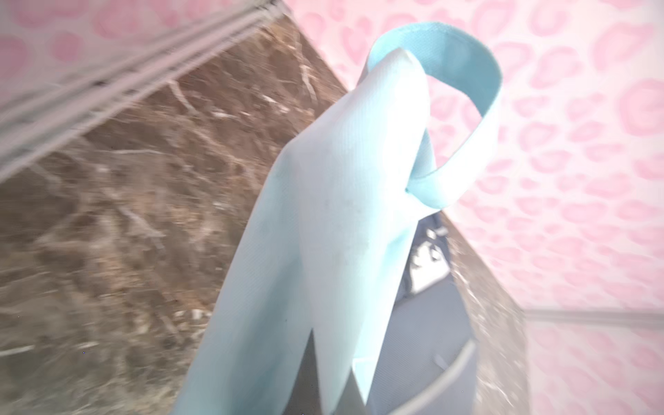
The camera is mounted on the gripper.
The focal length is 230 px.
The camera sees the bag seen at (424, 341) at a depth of 12.6 inches.
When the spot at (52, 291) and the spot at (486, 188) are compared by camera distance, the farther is the spot at (486, 188).
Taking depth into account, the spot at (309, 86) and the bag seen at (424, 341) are 17.4 inches apart.
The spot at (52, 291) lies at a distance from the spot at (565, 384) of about 45.2 inches.
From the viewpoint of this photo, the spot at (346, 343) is 2.7 inches away.
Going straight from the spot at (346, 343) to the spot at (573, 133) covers 24.7 inches.
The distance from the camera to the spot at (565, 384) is 27.0 inches.
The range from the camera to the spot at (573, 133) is 17.5 inches.
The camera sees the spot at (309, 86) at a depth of 17.5 inches.
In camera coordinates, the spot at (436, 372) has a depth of 12.7 inches.
